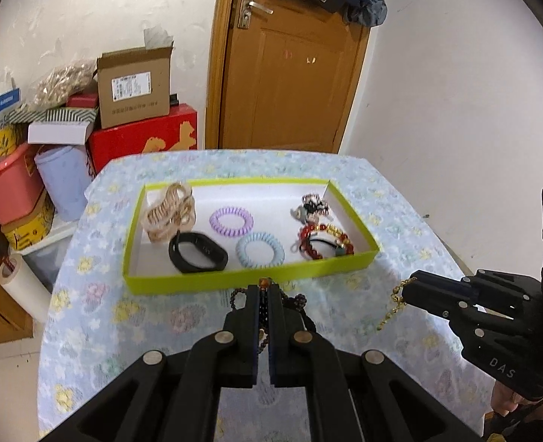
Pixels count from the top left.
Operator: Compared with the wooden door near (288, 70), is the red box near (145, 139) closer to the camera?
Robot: yes
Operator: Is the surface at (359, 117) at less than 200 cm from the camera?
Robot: yes
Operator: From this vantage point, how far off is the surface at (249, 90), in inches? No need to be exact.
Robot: about 35 in
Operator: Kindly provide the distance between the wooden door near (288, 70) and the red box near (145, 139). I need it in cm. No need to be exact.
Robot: about 72 cm
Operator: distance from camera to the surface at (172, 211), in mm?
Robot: about 244 mm
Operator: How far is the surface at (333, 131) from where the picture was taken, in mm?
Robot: about 1368 mm
